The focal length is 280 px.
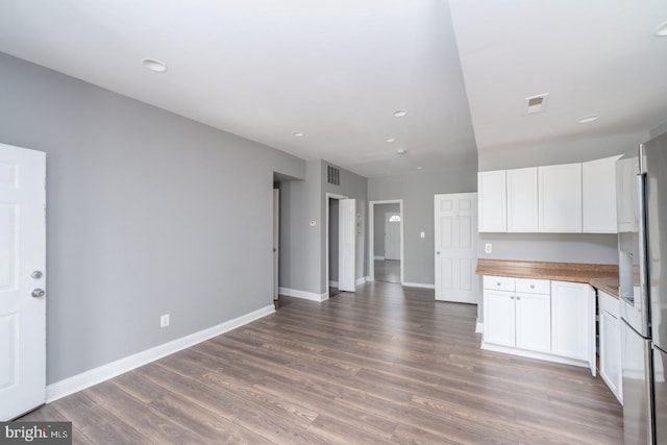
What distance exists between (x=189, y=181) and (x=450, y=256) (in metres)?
4.52

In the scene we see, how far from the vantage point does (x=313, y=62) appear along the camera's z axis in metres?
2.16

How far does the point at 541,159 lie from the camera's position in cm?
341

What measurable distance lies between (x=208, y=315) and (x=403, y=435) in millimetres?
2637

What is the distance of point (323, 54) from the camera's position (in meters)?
2.07

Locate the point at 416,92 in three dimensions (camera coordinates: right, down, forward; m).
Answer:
(0.78, -1.23, 2.65)

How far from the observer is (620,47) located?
1.61m

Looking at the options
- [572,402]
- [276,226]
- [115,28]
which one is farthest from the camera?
[276,226]

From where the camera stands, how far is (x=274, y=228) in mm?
5285

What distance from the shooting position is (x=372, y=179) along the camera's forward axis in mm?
7141

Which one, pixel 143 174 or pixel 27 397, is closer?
pixel 27 397

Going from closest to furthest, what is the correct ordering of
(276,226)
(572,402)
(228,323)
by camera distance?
1. (572,402)
2. (228,323)
3. (276,226)

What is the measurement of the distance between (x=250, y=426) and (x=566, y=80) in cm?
328

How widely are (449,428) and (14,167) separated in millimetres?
3589

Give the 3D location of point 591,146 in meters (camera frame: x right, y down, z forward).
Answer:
(2.96, -0.87, 3.22)

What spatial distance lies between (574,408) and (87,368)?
13.2 ft

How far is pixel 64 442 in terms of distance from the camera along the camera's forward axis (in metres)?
1.83

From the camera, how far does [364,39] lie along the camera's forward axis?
74.1 inches

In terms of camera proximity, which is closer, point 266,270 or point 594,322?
point 594,322

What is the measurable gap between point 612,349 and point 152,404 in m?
3.71

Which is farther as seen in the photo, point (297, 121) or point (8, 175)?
point (297, 121)

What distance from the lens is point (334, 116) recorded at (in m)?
3.23

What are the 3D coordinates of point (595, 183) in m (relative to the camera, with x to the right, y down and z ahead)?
(2.73, -0.40, 2.92)
